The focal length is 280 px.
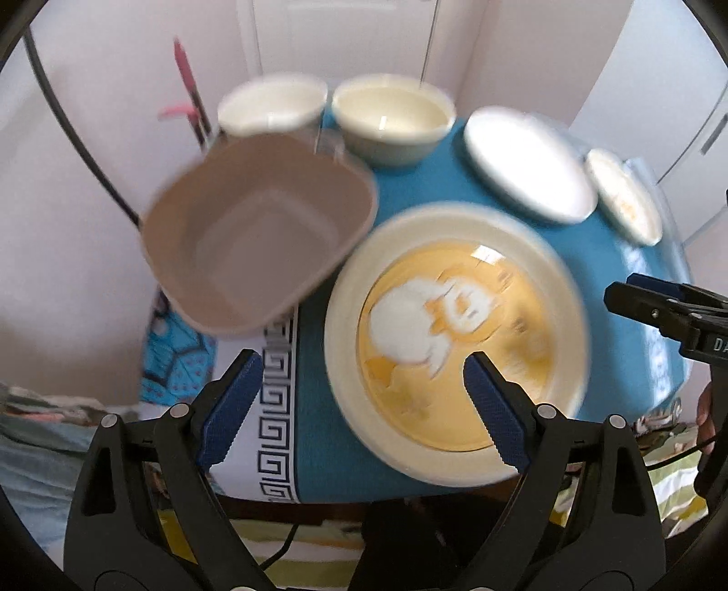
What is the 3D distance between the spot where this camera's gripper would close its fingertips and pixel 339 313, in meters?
0.07

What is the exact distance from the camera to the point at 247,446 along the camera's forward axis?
16.9cm

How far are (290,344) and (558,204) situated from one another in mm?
364

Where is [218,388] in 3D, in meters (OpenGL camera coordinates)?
(-0.045, -0.030, -0.077)

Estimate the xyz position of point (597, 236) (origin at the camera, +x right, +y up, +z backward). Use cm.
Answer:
(35.3, 8.7, -30.0)

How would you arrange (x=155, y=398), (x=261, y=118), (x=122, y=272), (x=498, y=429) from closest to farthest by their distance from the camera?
(x=498, y=429), (x=155, y=398), (x=261, y=118), (x=122, y=272)

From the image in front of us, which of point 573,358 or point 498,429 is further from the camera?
point 573,358

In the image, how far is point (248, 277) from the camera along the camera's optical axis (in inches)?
8.88

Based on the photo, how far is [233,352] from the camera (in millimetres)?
199

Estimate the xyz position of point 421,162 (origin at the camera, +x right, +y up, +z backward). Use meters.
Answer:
(0.073, 0.159, -0.305)

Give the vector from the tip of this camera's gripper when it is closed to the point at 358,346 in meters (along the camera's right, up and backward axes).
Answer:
(-0.001, -0.003, -0.067)

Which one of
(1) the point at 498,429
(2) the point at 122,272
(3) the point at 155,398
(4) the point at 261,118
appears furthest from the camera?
(2) the point at 122,272

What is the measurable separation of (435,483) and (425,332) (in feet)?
0.38

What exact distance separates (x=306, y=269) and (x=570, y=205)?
0.34 metres

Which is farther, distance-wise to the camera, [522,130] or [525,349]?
[522,130]

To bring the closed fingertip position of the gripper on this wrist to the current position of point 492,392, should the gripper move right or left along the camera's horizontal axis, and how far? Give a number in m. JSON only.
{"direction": "right", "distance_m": 0.044}

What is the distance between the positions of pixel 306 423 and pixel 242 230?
176 millimetres

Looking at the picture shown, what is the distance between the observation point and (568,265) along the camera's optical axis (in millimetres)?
271

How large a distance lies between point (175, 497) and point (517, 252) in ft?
0.90

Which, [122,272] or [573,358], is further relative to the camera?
[122,272]

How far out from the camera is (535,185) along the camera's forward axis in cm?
30.3

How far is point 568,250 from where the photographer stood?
281mm

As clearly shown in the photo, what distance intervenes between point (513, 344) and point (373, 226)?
164 millimetres

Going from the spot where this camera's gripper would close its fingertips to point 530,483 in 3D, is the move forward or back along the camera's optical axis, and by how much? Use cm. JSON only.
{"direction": "back", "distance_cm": 8.6}

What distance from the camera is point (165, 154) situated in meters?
0.55

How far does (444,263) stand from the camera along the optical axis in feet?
0.75

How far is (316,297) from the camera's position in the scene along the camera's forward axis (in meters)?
0.22
